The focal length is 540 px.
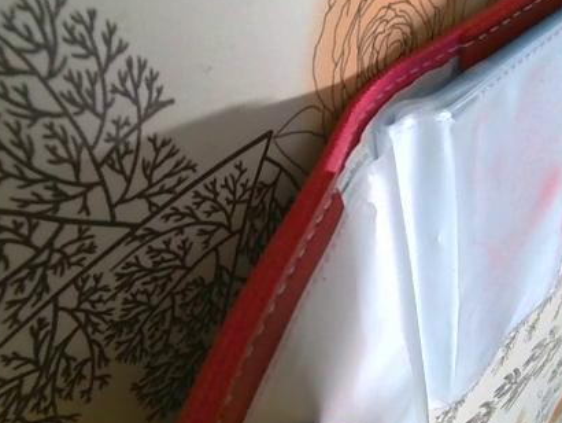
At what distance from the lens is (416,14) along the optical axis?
92 millimetres

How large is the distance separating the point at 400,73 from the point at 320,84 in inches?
0.56

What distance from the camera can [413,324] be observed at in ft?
0.343

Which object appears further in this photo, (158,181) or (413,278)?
(413,278)

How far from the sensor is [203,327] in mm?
81

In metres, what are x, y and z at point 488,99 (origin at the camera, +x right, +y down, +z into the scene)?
(0.035, -0.019, 0.094)

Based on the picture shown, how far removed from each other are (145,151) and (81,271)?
1.6 cm

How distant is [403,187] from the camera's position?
0.291 ft

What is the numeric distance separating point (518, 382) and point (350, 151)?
213 millimetres

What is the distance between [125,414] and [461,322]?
73mm

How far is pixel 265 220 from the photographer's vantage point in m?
0.083

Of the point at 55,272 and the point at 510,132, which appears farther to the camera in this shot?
the point at 510,132

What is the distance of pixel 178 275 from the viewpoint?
0.074m

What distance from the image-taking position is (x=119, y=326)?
69 mm

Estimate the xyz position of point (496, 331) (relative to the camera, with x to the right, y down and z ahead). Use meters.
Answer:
(0.053, 0.030, 0.133)

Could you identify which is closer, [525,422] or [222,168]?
[222,168]

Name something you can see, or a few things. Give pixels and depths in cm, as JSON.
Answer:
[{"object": "open red card holder", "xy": [272, 304], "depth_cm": 6.7}]

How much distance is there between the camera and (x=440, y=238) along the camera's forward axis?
97 mm
